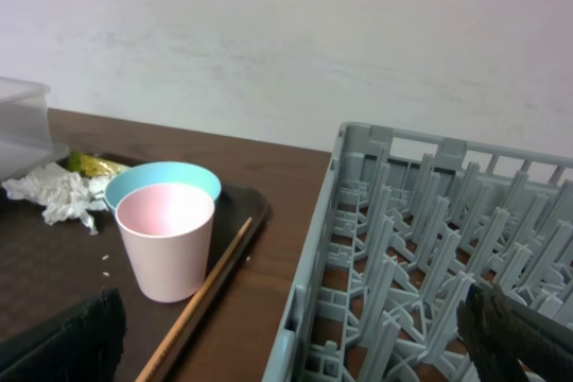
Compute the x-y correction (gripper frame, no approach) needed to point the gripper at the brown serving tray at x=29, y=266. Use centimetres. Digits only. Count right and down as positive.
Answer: (-23.8, 12.4)
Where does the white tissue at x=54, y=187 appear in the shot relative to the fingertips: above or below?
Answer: above
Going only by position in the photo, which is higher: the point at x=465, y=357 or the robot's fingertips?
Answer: the robot's fingertips
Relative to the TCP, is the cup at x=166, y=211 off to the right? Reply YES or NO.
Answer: NO
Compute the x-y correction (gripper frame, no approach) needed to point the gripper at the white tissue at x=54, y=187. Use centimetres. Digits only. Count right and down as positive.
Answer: (-25.6, 8.2)
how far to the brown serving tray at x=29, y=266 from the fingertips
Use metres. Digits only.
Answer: 0.324
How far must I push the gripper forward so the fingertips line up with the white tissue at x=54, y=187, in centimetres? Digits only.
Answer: 26.7
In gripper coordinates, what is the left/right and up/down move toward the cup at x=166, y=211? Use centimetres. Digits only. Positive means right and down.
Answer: (-10.8, 7.3)
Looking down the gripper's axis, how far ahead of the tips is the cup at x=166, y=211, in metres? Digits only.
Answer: 0.196
